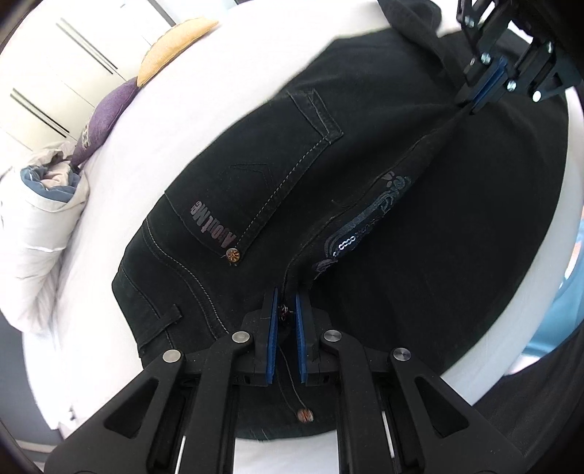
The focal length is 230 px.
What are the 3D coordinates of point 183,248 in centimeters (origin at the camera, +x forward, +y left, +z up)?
(15.7, 7.6, -0.9)

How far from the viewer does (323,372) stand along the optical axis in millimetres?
63

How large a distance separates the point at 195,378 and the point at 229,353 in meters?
0.016

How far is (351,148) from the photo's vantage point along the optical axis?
130 mm

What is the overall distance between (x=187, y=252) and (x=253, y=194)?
0.067 m

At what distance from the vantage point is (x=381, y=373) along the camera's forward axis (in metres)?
0.060

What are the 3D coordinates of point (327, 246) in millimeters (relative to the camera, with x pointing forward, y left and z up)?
(118, -23, -6)

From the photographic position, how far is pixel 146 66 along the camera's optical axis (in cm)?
64.3

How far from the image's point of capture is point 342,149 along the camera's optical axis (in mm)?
132

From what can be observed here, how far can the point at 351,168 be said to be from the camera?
0.132 m

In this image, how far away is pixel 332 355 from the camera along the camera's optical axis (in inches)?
2.76

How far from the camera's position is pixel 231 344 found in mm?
72

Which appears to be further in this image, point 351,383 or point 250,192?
point 250,192

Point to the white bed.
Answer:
(120,226)

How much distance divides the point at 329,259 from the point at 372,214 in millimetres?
35

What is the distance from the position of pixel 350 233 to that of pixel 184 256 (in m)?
0.119

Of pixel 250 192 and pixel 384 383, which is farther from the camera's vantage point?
pixel 250 192
